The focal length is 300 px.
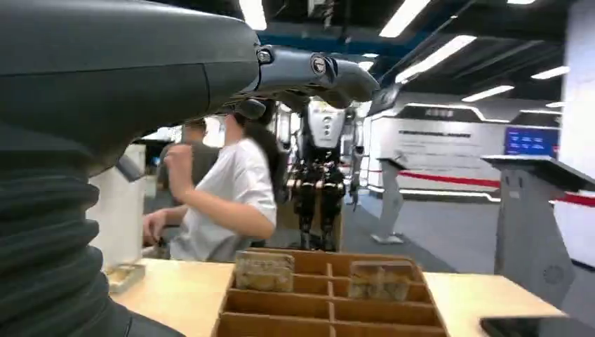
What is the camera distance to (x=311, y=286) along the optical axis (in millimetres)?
272

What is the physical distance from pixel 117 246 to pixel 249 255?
14.94 inches

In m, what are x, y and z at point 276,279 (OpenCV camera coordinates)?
(-0.023, 0.095, 0.262)

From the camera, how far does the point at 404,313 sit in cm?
25.2

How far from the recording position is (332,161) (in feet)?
7.25

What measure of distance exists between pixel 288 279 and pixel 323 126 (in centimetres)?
189.7

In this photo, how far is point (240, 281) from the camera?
0.868 feet

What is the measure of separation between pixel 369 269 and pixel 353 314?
4.1cm

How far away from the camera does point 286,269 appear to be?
0.26 m

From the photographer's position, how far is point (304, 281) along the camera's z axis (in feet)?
0.90

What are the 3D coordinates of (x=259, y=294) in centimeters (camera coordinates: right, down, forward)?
(-3.6, 10.6, 25.5)

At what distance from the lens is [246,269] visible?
0.26 metres

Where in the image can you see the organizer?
(330, 298)

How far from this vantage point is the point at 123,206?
0.53 metres
